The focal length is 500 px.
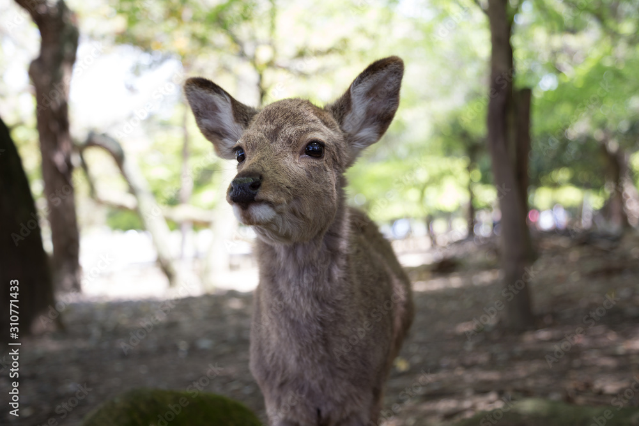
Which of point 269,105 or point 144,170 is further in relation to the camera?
point 144,170

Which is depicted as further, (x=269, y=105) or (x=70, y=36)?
(x=70, y=36)

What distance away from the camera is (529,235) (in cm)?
852

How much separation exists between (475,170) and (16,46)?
73.0ft

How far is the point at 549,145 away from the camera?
2234 cm

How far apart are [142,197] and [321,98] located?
6531 mm

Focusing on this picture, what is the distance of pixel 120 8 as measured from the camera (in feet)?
42.3

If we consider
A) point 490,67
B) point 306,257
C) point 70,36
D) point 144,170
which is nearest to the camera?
point 306,257

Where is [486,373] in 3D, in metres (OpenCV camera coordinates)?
(2.15, 2.07, 6.44)

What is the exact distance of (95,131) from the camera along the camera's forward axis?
15.2m

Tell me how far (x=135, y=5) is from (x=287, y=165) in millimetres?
12097

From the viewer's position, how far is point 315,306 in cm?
328

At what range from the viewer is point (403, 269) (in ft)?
17.8

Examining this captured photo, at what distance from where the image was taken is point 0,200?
7.08m

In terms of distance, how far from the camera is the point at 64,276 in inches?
531

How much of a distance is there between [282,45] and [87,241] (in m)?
33.1

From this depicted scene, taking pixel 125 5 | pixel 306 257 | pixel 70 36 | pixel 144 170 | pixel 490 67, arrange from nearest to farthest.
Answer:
pixel 306 257 < pixel 490 67 < pixel 70 36 < pixel 125 5 < pixel 144 170

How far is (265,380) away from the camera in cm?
340

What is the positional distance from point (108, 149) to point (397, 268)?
474 inches

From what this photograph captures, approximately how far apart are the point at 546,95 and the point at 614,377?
331 inches

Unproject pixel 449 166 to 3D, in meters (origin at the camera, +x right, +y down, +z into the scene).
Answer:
(6.74, -2.42, 25.91)

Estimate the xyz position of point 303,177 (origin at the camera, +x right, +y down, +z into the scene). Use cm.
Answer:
(-10, -22, 308)

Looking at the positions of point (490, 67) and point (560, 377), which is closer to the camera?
point (560, 377)
